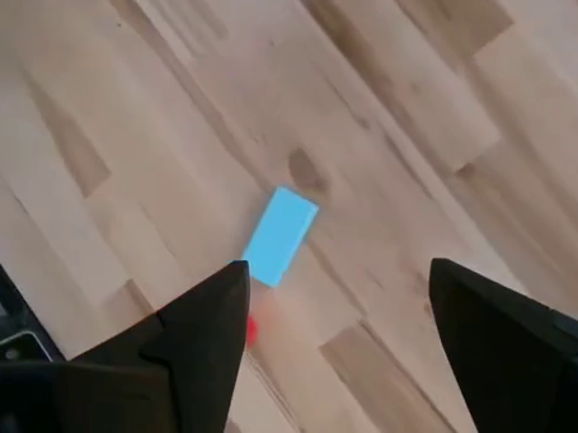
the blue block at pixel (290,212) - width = 30 mm.
